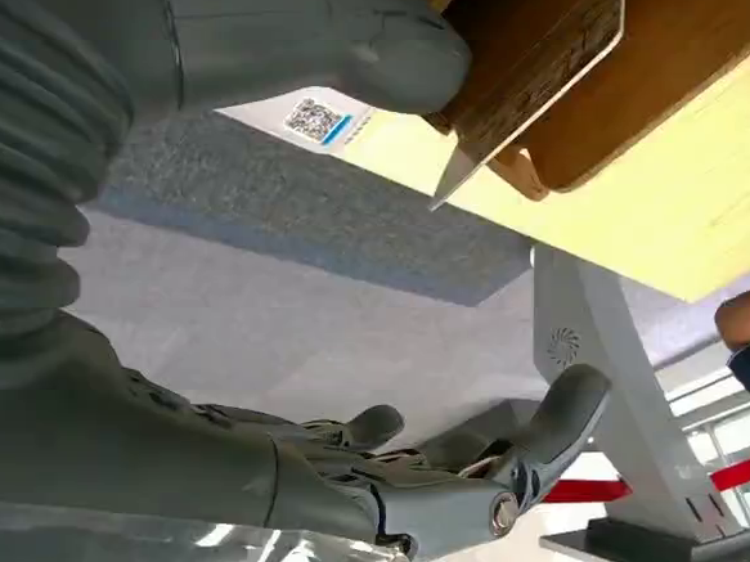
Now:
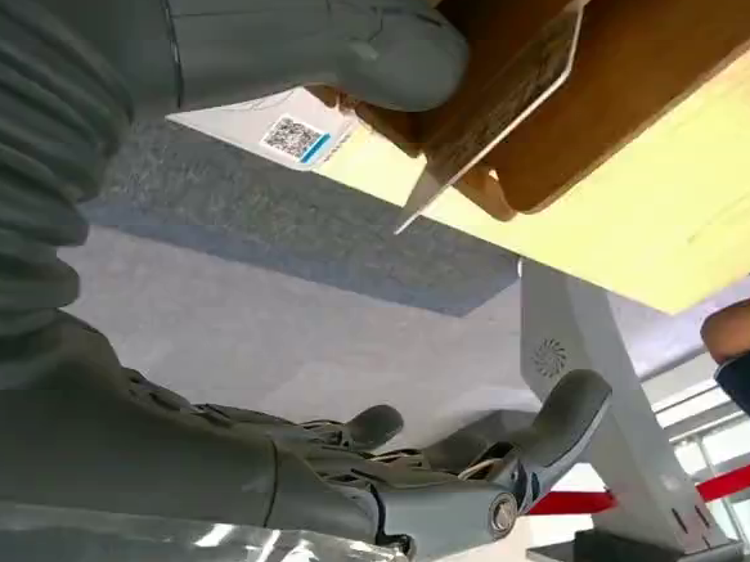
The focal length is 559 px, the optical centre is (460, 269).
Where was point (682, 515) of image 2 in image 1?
[696, 504]
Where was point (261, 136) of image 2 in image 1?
[282, 119]
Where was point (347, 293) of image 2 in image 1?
[359, 283]
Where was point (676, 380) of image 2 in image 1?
[689, 368]
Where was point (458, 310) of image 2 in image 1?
[470, 299]
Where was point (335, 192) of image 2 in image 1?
[347, 180]
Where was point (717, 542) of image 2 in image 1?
[731, 530]
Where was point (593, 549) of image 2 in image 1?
[606, 538]
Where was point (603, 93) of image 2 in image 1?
[642, 65]
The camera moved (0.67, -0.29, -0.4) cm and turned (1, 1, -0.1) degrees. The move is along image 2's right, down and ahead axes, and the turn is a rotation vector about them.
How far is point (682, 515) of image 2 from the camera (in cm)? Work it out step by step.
Match in image 1: (696, 504)
Lens distortion: small
With the camera's turn undone = (696, 504) rotated by (-1, -1, 0.1) degrees = (686, 514)
Shift in x = 686 − 682 = 4 px, too small to triangulate
Estimated depth ≈ 106.8 cm
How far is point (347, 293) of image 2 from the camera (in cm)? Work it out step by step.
Match in image 1: (359, 283)
Lens distortion: small
With the camera's turn undone = (359, 283) rotated by (-1, -1, 0.1) degrees = (349, 293)
Shift in x = 349 − 347 = 2 px, too small to triangulate
Estimated depth ≈ 187.3 cm
